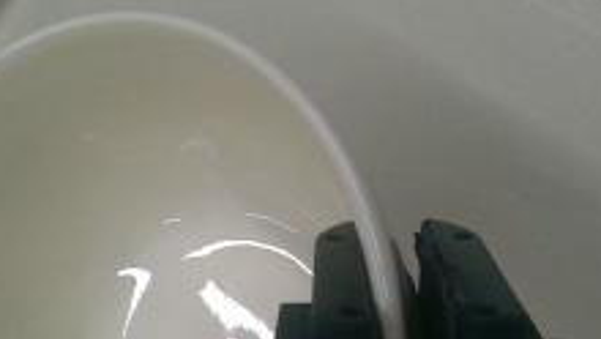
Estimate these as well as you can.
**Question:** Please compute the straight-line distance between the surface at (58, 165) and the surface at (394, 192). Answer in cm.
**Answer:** roughly 9.1 centimeters

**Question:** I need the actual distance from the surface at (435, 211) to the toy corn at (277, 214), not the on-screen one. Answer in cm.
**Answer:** No toy corn in view, so I can't say.

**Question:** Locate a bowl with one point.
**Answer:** (66, 285)

